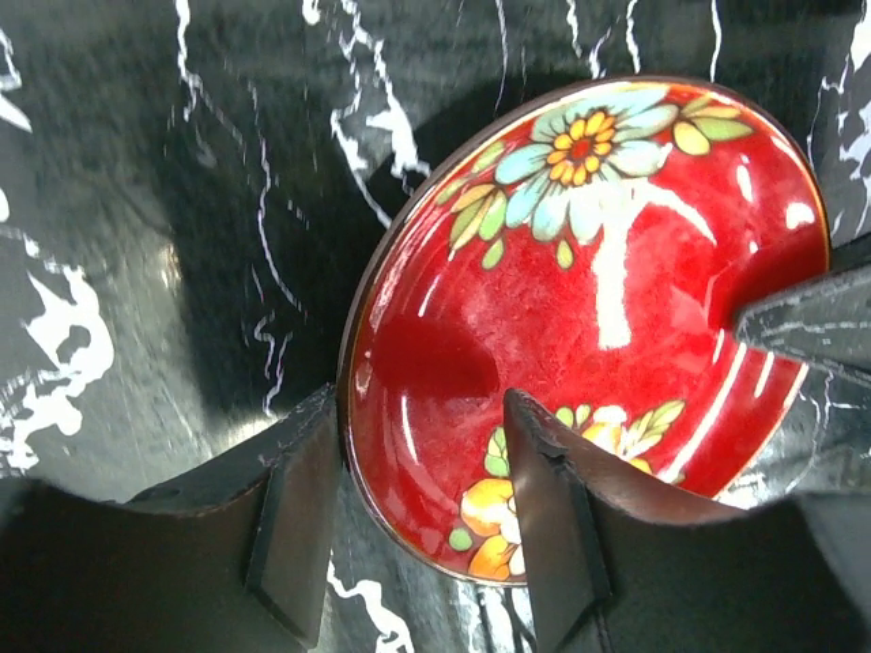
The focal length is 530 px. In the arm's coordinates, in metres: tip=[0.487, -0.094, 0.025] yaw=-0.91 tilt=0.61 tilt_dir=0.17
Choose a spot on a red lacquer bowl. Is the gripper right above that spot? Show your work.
Red lacquer bowl: at (585, 313)
Spot straight below the gripper: (429, 397)
Error right in the picture ~ 0.049 m
Error up in the picture ~ 0.021 m
Picture right, in the arm's axes = (cos(yaw), sin(yaw)) = (cos(-0.91), sin(-0.91)) = (0.614, -0.790)
Picture up, in the arm's axes = (-sin(yaw), cos(yaw)) = (0.790, 0.614)
Move = error right * picture right + error up * picture up = 0.049 * (0.614, -0.790) + 0.021 * (0.790, 0.614) = (0.047, -0.026) m
New position = tip + move = (0.487, -0.094) + (0.047, -0.026) = (0.534, -0.120) m
Length of the move = sqrt(0.047**2 + (-0.026)**2) = 0.054 m
Lined up (within 0.02 m)? 0.054 >= 0.02, so no
